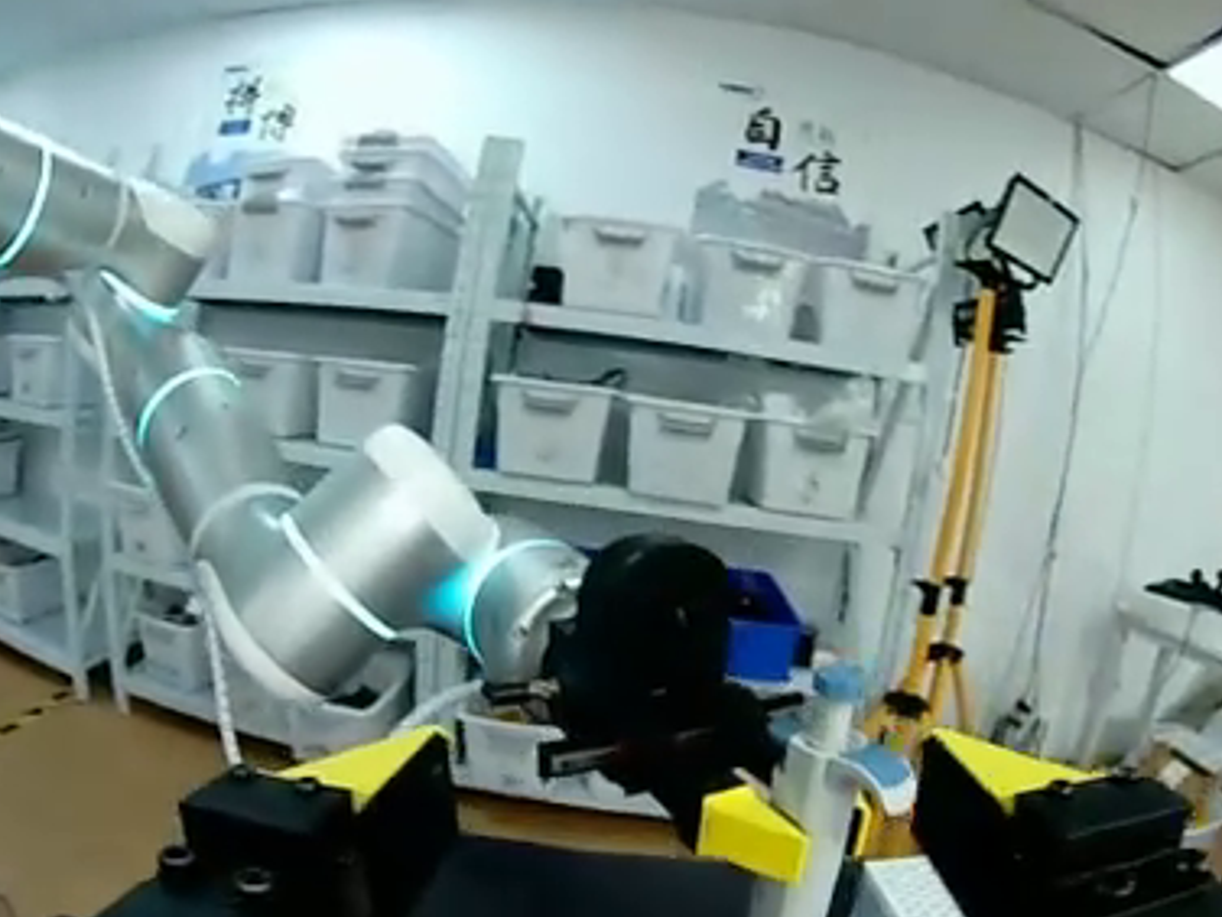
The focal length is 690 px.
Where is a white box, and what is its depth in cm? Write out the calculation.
Location: (550, 421)
Endpoints: (499, 422), (602, 437)
Size in the image = √((602 − 499)² + (437 − 422)²) = 104 px
Real size ≈ 24.8 cm
Distance = focal length × real size / size in the image = 690 × 24.8 / 104 = 164.5 cm
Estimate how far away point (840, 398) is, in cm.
149.4
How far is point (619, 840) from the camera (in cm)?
172.8
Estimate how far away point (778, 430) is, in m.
1.600
